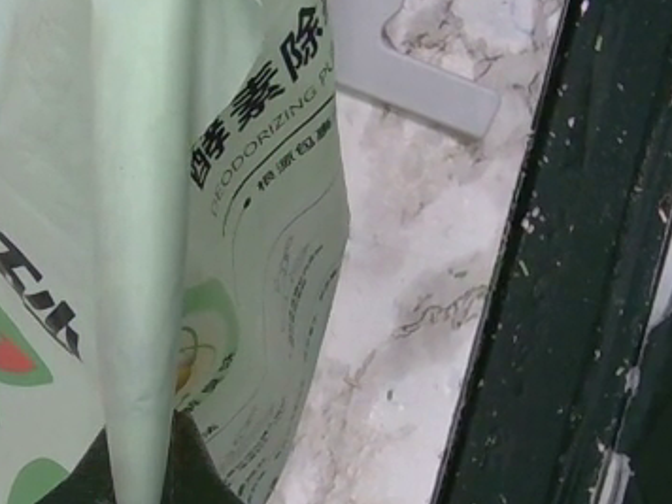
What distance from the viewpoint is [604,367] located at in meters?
0.362

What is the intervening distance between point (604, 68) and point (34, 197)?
0.300 meters

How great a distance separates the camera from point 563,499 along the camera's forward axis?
0.355 metres

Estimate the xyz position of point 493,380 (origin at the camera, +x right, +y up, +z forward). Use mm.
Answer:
(64, -54, 355)

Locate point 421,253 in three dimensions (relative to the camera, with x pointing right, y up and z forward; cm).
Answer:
(3.4, -0.1, 35.1)

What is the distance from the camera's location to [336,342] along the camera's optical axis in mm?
342

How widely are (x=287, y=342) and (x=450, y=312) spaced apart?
15.8cm

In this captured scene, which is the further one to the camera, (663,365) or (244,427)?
(663,365)

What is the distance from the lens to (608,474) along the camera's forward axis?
0.358m

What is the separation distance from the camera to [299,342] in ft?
0.714

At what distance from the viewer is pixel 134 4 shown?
9.1 cm

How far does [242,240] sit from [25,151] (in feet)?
0.156

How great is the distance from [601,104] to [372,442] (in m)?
0.170

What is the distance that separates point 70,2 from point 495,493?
0.303m

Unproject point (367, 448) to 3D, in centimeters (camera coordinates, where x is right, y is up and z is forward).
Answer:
(1.2, -8.2, 34.3)

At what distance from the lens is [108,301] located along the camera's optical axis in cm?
9.5

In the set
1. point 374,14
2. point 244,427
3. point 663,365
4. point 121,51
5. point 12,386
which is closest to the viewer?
point 121,51

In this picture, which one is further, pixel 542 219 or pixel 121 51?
pixel 542 219

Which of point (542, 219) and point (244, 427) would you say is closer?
point (244, 427)

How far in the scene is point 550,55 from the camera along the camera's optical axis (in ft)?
1.200

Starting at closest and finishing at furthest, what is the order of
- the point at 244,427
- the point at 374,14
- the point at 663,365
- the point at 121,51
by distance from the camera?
the point at 121,51 < the point at 244,427 < the point at 374,14 < the point at 663,365

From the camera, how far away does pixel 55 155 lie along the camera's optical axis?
0.371 ft

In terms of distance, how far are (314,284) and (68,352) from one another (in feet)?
0.289
